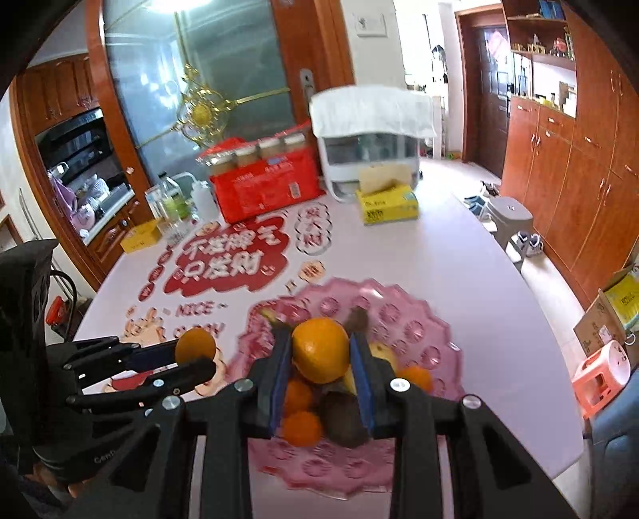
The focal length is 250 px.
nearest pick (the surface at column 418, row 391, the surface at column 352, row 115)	The surface at column 418, row 391
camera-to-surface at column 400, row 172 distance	50 centimetres
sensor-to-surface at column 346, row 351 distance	12 centimetres
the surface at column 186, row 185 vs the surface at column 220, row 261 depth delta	15 centimetres
